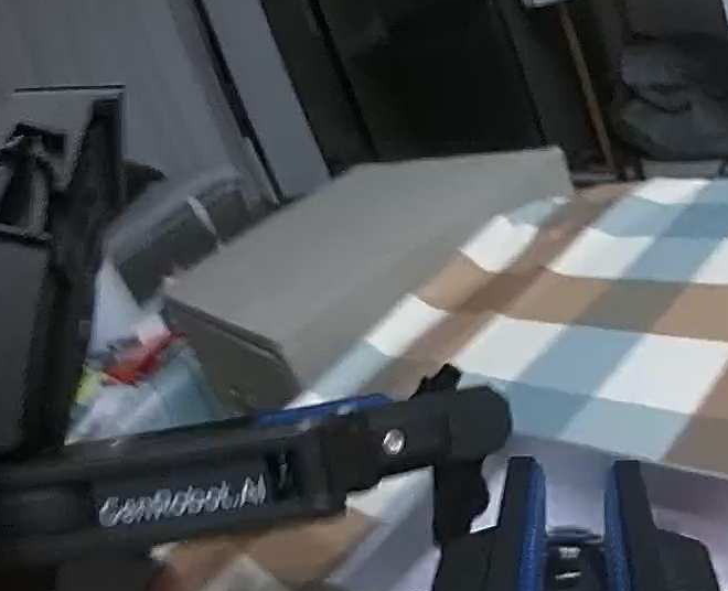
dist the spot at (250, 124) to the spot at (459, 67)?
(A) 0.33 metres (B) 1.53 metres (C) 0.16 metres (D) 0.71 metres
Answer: (B) 1.53 metres
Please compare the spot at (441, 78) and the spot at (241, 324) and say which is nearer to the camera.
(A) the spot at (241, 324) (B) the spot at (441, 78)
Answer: (A) the spot at (241, 324)
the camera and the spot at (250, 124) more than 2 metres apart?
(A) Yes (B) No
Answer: (A) Yes
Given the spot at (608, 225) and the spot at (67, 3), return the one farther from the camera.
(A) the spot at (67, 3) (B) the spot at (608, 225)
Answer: (A) the spot at (67, 3)
